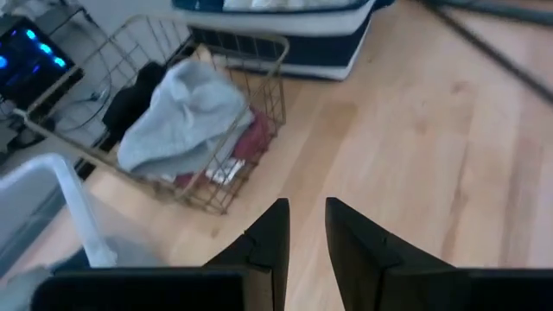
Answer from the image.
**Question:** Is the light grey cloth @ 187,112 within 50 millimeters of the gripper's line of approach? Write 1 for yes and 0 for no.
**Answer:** 0

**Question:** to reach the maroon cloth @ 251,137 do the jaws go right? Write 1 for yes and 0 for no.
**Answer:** 0

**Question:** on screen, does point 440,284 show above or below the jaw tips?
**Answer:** below

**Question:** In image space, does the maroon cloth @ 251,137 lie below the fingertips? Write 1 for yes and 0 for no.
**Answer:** 0

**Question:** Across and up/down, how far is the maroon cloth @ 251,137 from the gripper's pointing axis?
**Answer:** left: 46 millimeters, down: 43 millimeters

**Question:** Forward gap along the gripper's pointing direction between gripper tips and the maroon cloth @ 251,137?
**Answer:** approx. 253 millimeters

